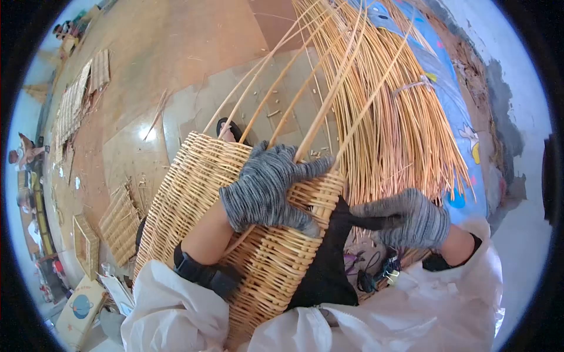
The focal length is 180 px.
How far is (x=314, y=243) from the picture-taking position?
0.220m

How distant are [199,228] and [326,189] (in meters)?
0.176

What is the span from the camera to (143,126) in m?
0.692

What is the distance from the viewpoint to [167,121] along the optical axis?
0.673 meters

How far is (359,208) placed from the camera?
0.208 m

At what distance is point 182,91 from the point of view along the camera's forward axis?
2.177 ft

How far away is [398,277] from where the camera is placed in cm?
27.1

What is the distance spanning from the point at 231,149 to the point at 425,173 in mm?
638

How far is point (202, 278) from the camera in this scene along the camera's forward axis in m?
0.201

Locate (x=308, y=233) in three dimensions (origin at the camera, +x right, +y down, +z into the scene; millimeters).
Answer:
(34, 62, 207)

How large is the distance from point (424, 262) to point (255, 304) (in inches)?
11.48

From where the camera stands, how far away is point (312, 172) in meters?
0.222

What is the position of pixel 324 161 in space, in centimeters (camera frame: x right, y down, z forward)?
(5.6, -2.6, 22.8)

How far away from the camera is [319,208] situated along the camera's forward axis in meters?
0.227

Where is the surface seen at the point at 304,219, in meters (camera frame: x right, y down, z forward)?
(0.029, 0.046, 0.210)
